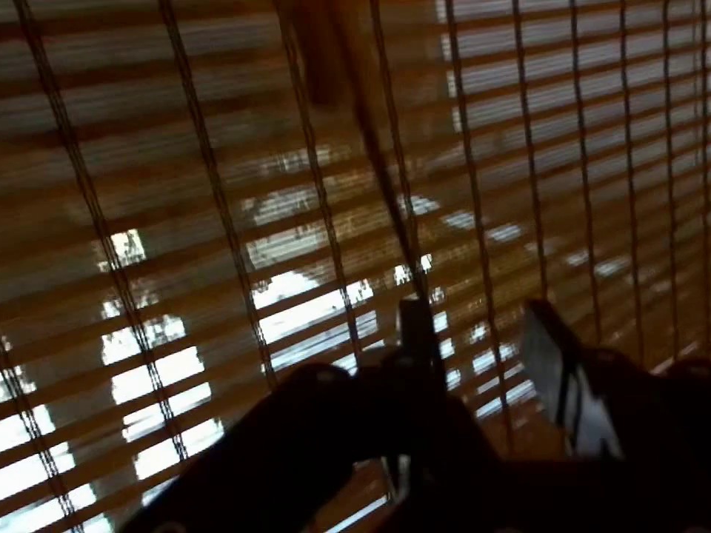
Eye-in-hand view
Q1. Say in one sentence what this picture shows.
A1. A dark gripper is silhouetted in front of a brown woven window blind with daylight coming through it.

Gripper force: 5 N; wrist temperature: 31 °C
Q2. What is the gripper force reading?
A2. 5 N

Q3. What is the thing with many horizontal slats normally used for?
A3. Blocking light and giving privacy

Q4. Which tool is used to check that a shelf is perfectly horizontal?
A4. A spirit level

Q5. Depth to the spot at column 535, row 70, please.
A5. Looks like 34.2 cm.

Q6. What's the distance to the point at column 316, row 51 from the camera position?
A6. Roughly 27.9 cm.

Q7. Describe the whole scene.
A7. The view is tilted and mostly dark, with a brown slatted blind filling the background and thin dark cords running down it. Bright patches of daylight show between the slats, mainly toward the lower left. The black shape of a gripper takes up much of the bottom of the picture.

